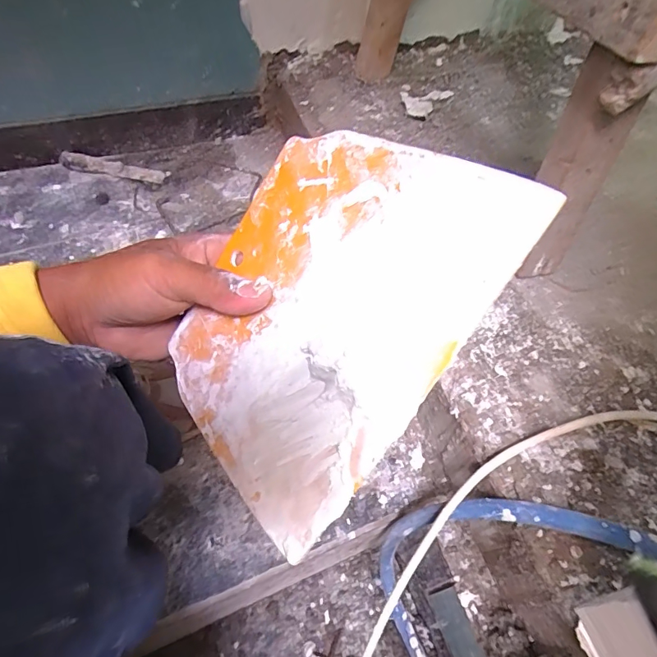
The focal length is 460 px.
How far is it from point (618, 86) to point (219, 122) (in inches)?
29.67

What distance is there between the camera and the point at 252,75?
971 millimetres

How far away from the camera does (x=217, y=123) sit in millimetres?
943

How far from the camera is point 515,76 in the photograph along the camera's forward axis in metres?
0.887

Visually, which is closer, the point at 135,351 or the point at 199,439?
the point at 135,351

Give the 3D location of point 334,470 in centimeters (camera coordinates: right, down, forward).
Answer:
(0.3, 7.1, 23.1)

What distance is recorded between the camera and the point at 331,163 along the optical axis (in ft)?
0.819

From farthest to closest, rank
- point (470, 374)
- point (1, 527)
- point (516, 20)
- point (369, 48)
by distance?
point (516, 20) → point (369, 48) → point (470, 374) → point (1, 527)

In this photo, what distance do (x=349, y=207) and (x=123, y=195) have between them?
0.748 m

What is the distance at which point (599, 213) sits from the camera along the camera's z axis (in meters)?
0.678

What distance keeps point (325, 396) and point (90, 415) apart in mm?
107

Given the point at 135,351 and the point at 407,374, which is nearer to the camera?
the point at 407,374

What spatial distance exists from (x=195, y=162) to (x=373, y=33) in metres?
0.412

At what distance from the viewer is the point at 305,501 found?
237 millimetres

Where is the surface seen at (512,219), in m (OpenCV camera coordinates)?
(0.082, -0.048, 0.203)

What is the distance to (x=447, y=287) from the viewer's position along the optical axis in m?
0.213

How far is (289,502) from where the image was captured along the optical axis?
0.794ft

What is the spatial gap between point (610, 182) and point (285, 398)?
2.307ft

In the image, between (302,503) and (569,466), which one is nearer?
(302,503)

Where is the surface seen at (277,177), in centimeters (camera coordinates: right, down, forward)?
(-2.9, -8.8, 26.8)

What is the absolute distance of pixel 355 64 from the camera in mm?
865

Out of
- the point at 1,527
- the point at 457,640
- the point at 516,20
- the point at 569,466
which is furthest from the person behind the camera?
the point at 516,20

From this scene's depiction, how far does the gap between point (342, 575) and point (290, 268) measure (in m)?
0.607
